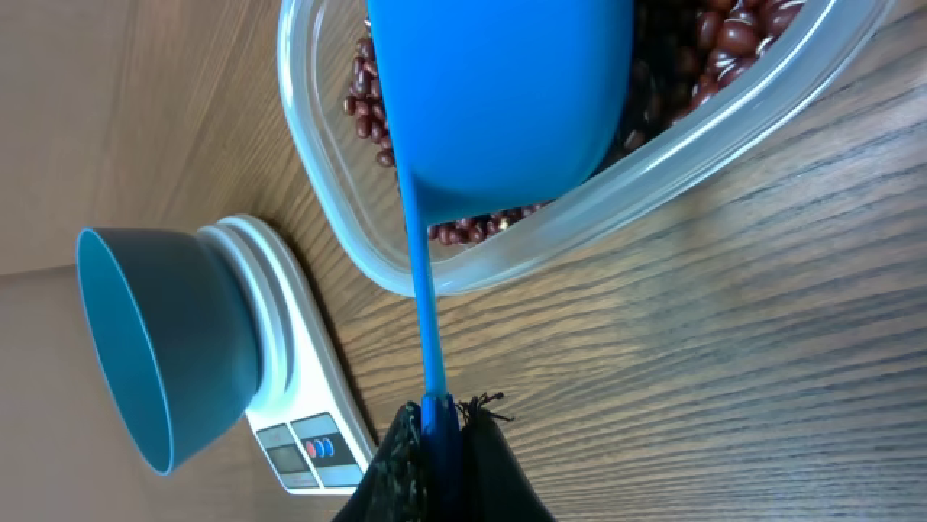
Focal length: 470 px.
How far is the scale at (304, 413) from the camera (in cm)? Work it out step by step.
Actual span ≈ 21.4 cm
Edge pixels: (223, 219), (336, 493)
Apparent span = sqrt((336 - 223)^2 + (493 - 219)^2) = 296 px
Distance from the camera = focal length * actual span / apparent span = 470 * 21.4 / 296 = 34.0 cm
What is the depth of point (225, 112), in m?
0.363
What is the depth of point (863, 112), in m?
0.121
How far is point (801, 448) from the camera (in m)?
0.147
